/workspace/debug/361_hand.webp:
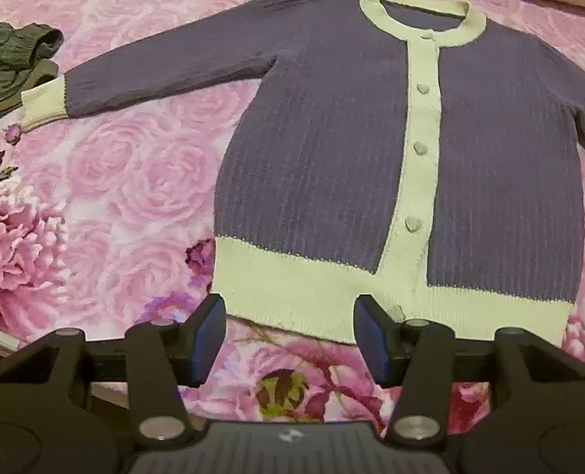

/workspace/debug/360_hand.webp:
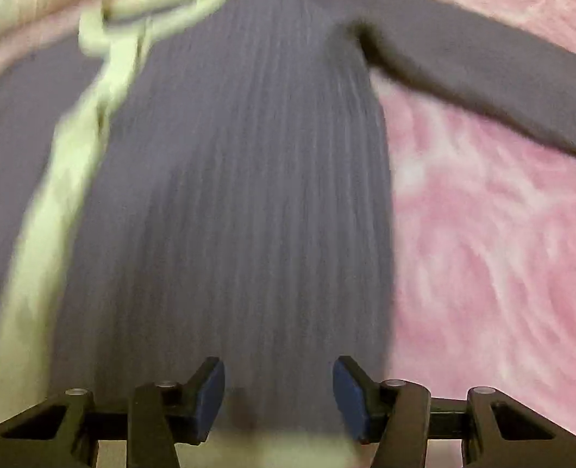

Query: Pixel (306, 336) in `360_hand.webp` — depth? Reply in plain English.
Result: It's 7.3 in away.
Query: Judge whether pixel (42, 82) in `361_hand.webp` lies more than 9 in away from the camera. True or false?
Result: true
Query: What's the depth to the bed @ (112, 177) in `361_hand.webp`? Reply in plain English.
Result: I'd say 19.5 in.
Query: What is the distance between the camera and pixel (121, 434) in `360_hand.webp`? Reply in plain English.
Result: Its depth is about 3.1 in.
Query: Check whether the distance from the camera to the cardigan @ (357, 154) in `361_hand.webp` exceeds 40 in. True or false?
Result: false
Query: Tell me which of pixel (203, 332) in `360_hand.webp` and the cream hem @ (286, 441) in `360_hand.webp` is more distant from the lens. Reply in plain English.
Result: pixel (203, 332) in `360_hand.webp`
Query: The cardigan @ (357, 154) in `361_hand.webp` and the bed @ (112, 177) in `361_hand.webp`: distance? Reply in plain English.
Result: My estimate is 11.7 in.
